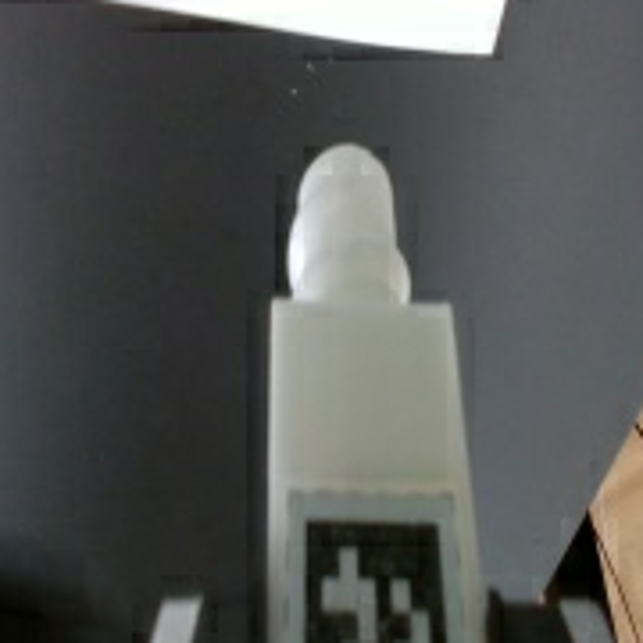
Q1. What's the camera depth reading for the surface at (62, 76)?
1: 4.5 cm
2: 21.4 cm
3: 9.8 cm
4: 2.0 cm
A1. 2

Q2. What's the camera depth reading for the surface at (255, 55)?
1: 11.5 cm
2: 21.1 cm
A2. 2

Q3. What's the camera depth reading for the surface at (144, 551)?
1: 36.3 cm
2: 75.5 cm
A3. 1

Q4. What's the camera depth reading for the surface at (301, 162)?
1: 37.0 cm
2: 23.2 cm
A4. 2

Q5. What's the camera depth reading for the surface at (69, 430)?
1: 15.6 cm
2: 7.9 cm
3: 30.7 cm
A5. 3

